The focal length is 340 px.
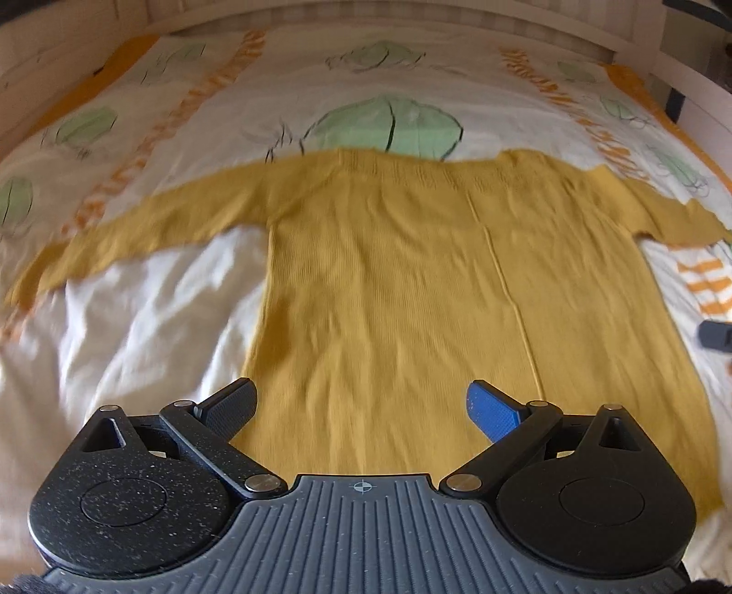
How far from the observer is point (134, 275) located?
281 mm

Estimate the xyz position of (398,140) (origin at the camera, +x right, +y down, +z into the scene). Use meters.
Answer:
(0.050, -0.227, 0.429)

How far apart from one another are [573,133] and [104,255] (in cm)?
71.6

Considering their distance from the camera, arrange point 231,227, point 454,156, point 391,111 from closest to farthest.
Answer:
point 231,227 < point 454,156 < point 391,111

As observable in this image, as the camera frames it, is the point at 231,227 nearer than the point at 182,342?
No

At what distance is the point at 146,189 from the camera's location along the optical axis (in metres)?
0.38

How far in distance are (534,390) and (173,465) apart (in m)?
0.21

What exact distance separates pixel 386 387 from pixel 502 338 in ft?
0.30

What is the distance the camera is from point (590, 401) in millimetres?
191

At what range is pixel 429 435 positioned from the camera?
194mm

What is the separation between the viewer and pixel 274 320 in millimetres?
246

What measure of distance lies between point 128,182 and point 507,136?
568 millimetres

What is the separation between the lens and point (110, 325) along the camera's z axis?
24.4 centimetres

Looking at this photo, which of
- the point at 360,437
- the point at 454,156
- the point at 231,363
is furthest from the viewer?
the point at 454,156

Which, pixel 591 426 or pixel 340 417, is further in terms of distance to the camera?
pixel 340 417

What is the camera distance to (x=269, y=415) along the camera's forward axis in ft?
0.67

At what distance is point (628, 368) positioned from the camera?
0.20 meters

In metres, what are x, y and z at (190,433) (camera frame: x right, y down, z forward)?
(-0.045, 0.034, 0.077)

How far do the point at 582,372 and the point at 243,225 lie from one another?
32.3 centimetres

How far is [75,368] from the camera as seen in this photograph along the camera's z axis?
21.1 cm

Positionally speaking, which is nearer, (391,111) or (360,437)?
(360,437)

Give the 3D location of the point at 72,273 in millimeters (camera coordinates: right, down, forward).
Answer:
(-326, -35, 278)

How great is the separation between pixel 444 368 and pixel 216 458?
17.8 cm
